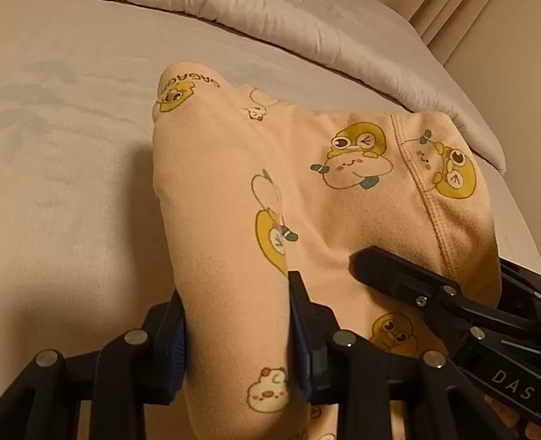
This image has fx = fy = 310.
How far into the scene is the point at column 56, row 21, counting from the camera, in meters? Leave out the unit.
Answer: 0.248
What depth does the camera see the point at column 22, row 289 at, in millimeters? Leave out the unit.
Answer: 126
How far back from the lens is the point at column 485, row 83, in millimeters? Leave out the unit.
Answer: 1076
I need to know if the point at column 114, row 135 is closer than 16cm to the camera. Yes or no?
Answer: no
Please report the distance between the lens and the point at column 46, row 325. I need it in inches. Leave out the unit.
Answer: 4.9
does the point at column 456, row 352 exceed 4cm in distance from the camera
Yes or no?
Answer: yes
